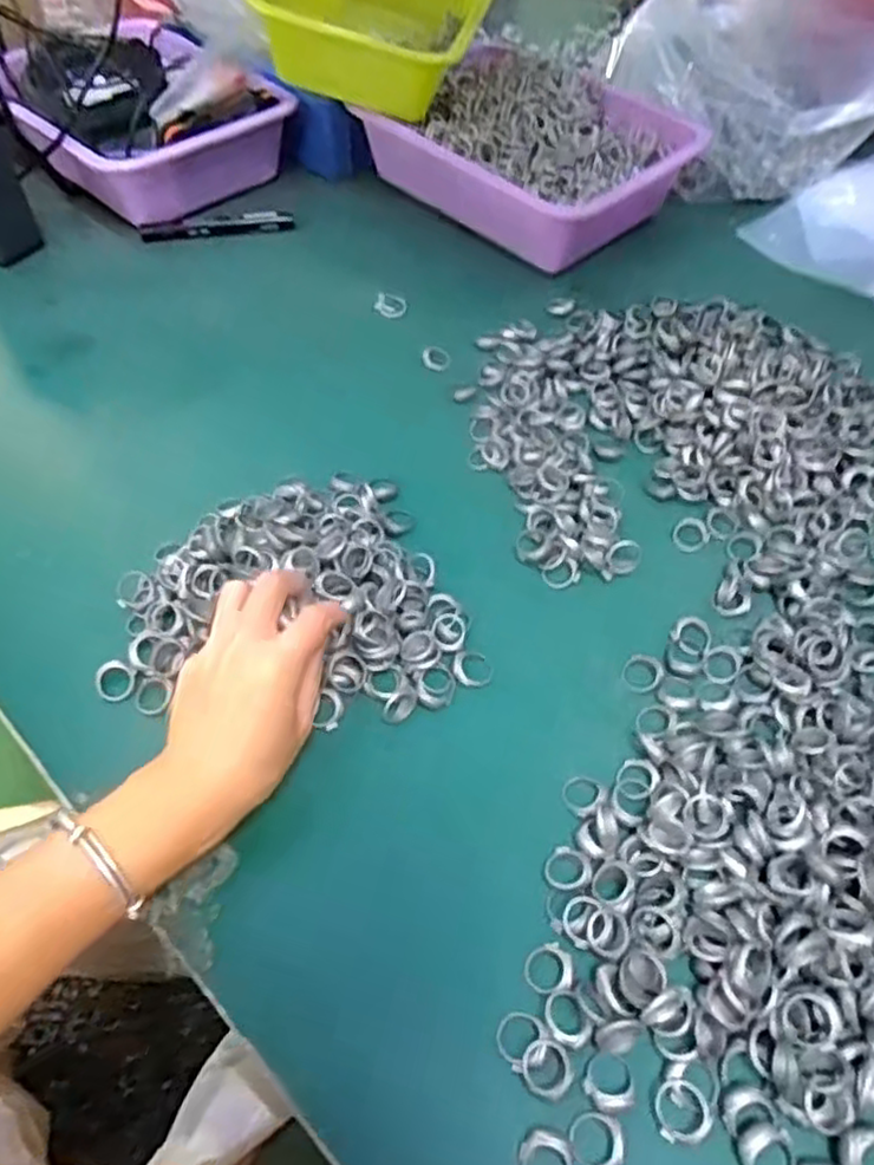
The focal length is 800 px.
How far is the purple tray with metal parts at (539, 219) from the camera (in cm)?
77.4
